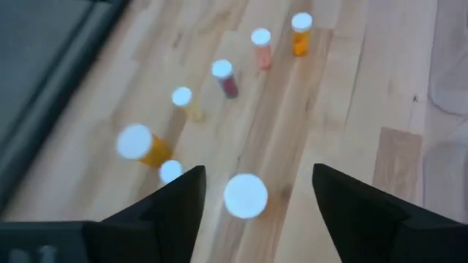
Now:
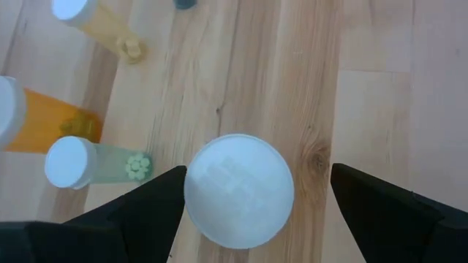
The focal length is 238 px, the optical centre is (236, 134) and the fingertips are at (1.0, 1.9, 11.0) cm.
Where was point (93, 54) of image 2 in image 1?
[173, 112]
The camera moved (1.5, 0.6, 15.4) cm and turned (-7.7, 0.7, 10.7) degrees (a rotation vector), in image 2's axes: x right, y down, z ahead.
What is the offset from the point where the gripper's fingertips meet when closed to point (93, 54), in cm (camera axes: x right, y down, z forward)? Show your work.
Match in image 1: (173, 112)
Lens distortion: small
Without the rotation = (173, 112) rotated by (7.7, -0.7, -10.7) degrees = (163, 92)
Shift in x = 163 - 93 = 70 px
Pixels from centre = 163 - 236 = -73 px
Depth = (focal length * move right - pixels from centre * move ahead) / shift = (238 * 1.5 - (-73) * 15.4) / 70 = (357 - (-1124.2)) / 70 = 1481.2 / 70 = 21.2 cm
Right of the camera: about -13.0 cm
Down from the camera: about -7.2 cm
From the fingertips = (right, down, depth) - fingertips = (-13.0, -7.2, 21.2) - (1.0, 1.9, 11.0) = (-14.0, -9.1, 10.2) cm
Would the fingertips close on that exact spot? no
